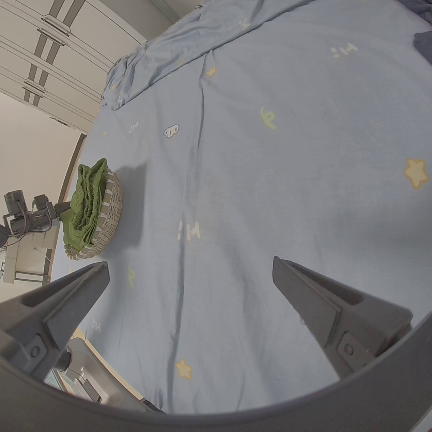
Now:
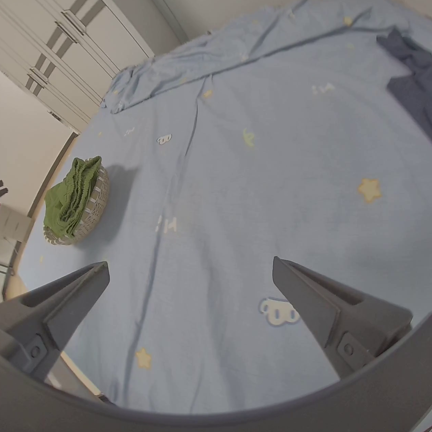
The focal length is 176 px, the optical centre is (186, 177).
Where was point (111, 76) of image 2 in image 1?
[106, 71]
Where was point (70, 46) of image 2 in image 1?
[58, 50]
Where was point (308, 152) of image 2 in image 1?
[343, 130]
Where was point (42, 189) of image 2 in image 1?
[62, 195]
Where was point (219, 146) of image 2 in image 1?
[236, 132]
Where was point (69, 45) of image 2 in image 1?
[57, 49]
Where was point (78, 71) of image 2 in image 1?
[72, 73]
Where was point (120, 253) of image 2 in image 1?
[144, 264]
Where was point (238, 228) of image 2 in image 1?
[271, 231]
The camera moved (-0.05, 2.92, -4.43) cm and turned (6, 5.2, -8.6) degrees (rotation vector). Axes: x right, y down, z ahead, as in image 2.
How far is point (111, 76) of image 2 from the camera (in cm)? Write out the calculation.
Same point in image 1: (106, 71)
Lens distortion: too large to triangulate
Depth by eye ≈ 126.4 cm
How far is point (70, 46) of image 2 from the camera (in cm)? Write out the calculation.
Same point in image 1: (58, 50)
Lens distortion: too large to triangulate
Depth by eye ≈ 102.0 cm
